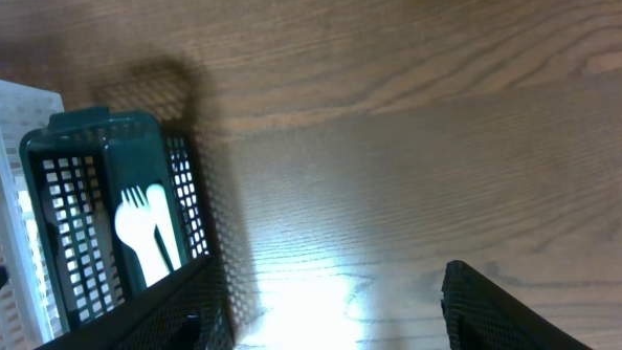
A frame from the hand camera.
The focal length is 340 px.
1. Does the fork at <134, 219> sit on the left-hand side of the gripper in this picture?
Yes.
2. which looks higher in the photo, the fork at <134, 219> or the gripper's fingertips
The fork at <134, 219>.
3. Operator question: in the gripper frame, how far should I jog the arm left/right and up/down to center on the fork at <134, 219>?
21.7 cm left, 14.4 cm down.
